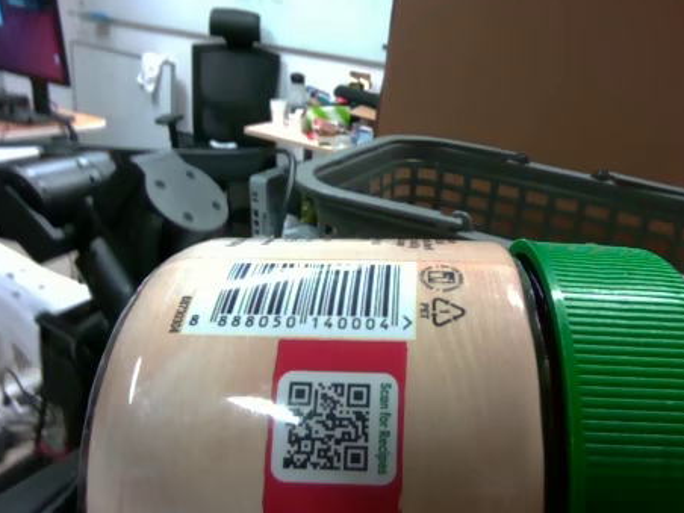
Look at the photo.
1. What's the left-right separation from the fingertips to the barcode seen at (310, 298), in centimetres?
1.2 centimetres left
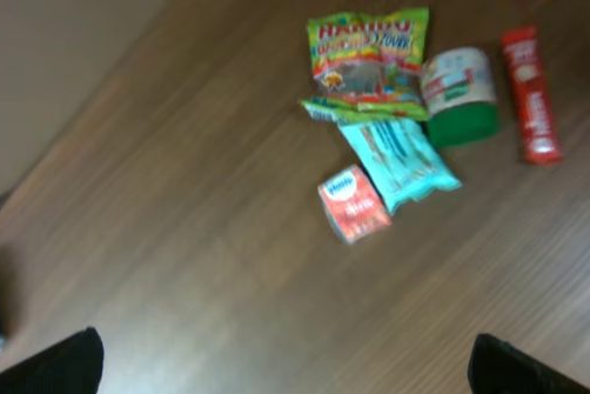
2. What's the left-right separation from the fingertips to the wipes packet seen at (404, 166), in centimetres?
12.7 centimetres right
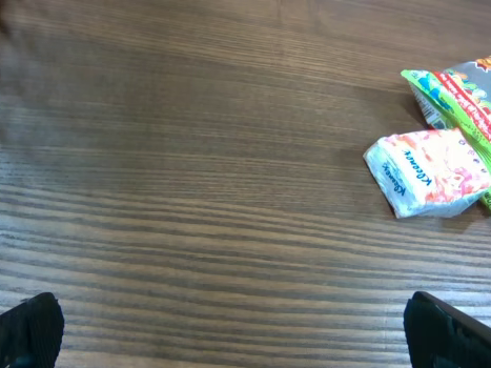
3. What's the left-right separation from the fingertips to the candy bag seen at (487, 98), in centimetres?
18.7 centimetres right
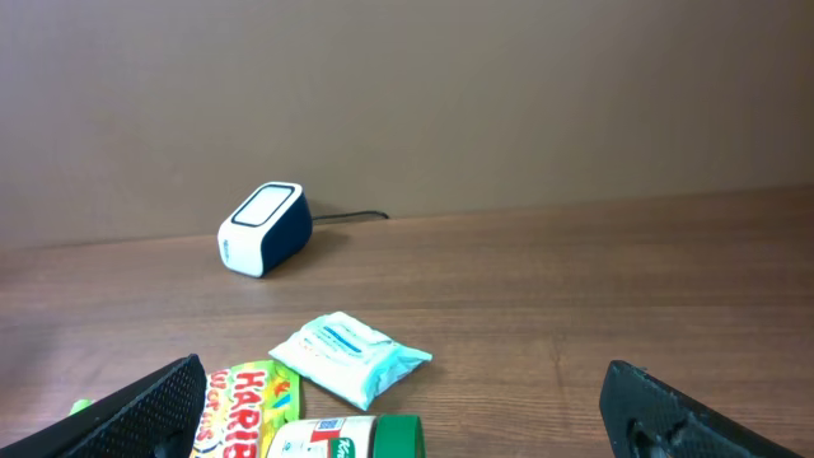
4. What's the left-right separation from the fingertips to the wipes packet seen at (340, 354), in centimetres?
5.4 centimetres left
